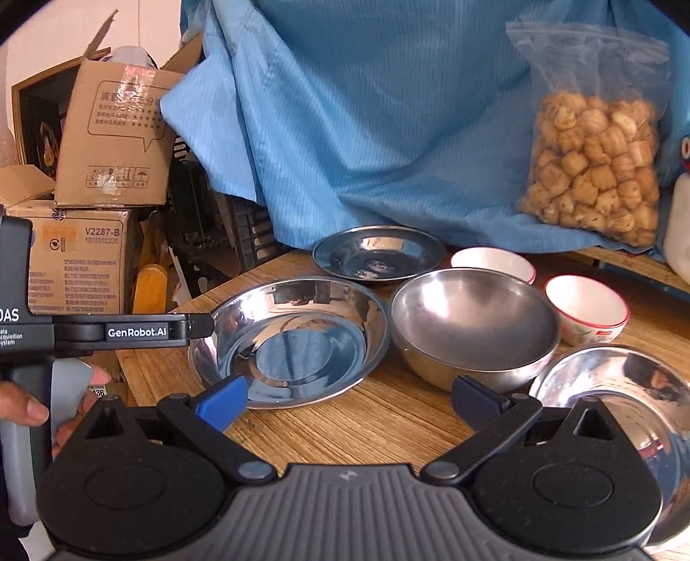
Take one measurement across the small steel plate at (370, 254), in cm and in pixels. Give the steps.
Physical span ≈ 15.5 cm
Edge pixels: (312, 253), (445, 253)
Apparent span = 445 - 312 = 133 px
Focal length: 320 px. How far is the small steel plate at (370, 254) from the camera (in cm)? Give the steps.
Distance from the camera = focal length * physical span / apparent span = 320 * 15.5 / 133 = 37.3 cm
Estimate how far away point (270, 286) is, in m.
0.289
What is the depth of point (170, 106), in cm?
27.9
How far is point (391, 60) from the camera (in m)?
0.304
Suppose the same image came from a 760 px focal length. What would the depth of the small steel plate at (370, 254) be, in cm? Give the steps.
Distance from the camera = focal length * physical span / apparent span = 760 * 15.5 / 133 = 88.6 cm
